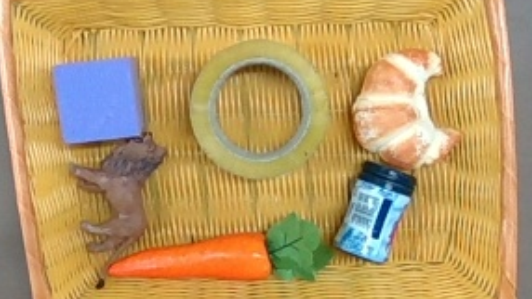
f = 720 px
Which object, the purple block @ (101,103) or the yellow basket @ (348,15), has the smaller real-world dimensions?
[1] the purple block [2] the yellow basket

[1] the purple block

Is the 19 cm finger gap too small to fit the tape @ (257,52)?
[1] Yes [2] No

[2] No

Which horizontal direction does the tape @ (257,52) take toward the yellow basket @ (348,15) in this image, right or left?
[1] right [2] left

[1] right

With the purple block @ (101,103) as reference, select right or left: where is the yellow basket @ (348,15) in the image?
[1] left [2] right

[2] right

The location of the croissant @ (393,125): how do I move the tape @ (257,52) there, using the camera's left/right, up/down and forward/back?
[1] left: 11.0 cm, then up: 6.2 cm, then back: 1.5 cm [2] right: 11.0 cm, then down: 6.2 cm, then back: 1.5 cm [3] left: 11.0 cm, then down: 6.2 cm, then back: 1.5 cm [4] right: 11.0 cm, then up: 6.2 cm, then back: 1.5 cm

[2] right: 11.0 cm, then down: 6.2 cm, then back: 1.5 cm

To get the tape @ (257,52) onto the purple block @ (101,103), is the required image direction down or up?
[1] down [2] up

[1] down

